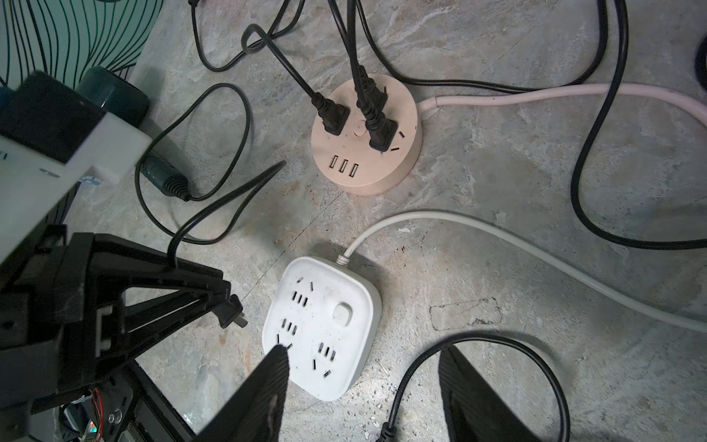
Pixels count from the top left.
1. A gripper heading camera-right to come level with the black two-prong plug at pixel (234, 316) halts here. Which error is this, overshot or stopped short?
overshot
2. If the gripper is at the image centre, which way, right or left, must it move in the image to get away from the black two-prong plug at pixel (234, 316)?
right
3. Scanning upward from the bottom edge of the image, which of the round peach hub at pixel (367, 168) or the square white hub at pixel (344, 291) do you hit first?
the square white hub
